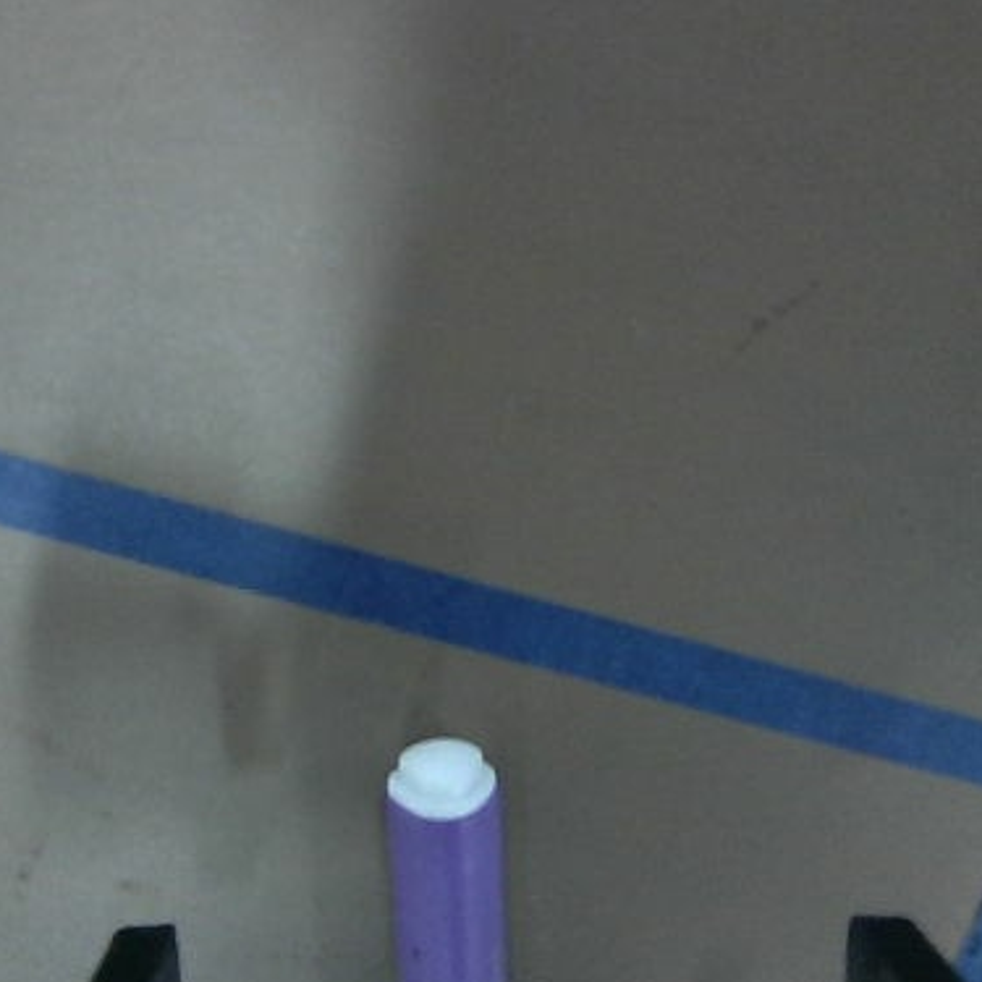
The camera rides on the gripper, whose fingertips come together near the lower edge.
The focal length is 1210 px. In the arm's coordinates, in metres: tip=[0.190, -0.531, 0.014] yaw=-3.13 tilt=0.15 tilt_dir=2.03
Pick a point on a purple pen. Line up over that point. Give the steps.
Purple pen: at (443, 786)
Spot straight below the gripper: (493, 900)
Gap right in the image ≈ -0.007 m
Gap up in the image ≈ 0.018 m
Image right, in the arm's axes = (cos(yaw), sin(yaw)) = (cos(-3.13), sin(-3.13)) = (-1.000, -0.012)
Image up, in the arm's axes = (-sin(yaw), cos(yaw)) = (0.012, -1.000)
Move = gap right × image right + gap up × image up = -0.007 × (-1.000, -0.012) + 0.018 × (0.012, -1.000) = (0.007, -0.018) m
Goal = tip + move = (0.190, -0.531) + (0.007, -0.018) = (0.197, -0.549) m
Length of the move = √(0.007² + (-0.018)²) = 0.019 m
Already lined up (within 0.02 m)? 0.019 < 0.02, so yes
